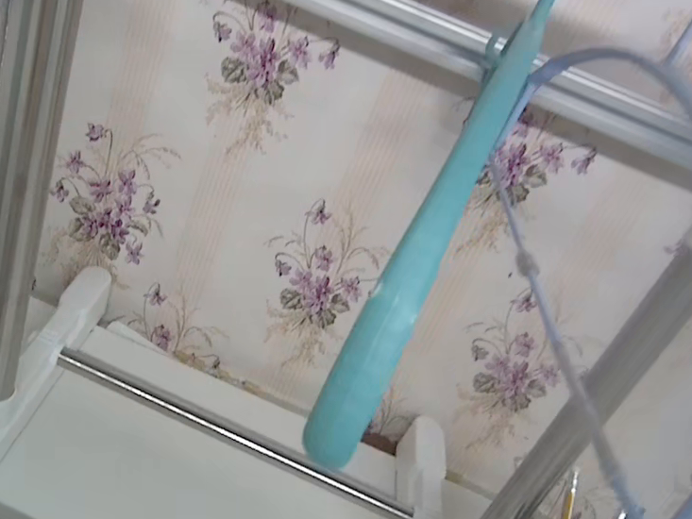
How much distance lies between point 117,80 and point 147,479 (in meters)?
0.34

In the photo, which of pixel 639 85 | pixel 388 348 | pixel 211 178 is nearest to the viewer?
pixel 388 348

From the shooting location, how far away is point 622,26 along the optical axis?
1.719 ft

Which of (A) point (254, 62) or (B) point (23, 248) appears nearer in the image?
(B) point (23, 248)

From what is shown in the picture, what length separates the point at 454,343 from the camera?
66.7 centimetres

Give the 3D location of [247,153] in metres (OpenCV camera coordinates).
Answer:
(-0.095, -0.095, 0.589)

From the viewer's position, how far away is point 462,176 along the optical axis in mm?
204

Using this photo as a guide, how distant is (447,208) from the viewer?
0.20m

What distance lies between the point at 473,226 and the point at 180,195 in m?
0.28

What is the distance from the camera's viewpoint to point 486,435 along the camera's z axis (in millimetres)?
710

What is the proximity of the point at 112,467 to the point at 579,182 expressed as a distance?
0.46 m

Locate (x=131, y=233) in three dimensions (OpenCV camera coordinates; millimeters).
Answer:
(-222, -25, 629)

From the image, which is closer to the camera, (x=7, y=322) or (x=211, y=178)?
(x=7, y=322)

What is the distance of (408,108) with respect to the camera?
0.56 meters

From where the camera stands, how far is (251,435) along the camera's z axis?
58.2cm

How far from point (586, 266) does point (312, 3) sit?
34.4cm

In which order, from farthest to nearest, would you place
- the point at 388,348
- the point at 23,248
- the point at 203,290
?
1. the point at 203,290
2. the point at 23,248
3. the point at 388,348

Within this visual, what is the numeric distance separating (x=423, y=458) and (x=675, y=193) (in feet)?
1.03

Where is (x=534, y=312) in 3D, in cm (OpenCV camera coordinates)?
(17.6, 4.5, 64.9)

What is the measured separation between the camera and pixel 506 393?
2.259ft

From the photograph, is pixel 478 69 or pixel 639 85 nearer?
pixel 478 69

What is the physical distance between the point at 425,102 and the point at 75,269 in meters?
0.39

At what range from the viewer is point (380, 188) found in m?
0.60
